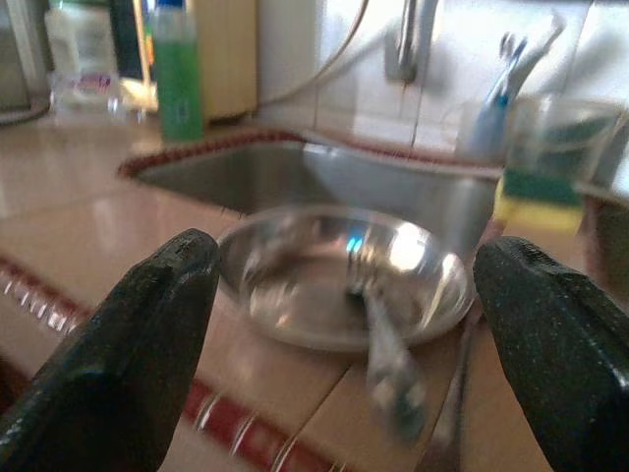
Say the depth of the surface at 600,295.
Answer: It's 0.069 meters away.
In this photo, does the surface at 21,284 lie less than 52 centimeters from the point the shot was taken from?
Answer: yep
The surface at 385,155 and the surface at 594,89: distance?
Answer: They're about 0.273 meters apart.
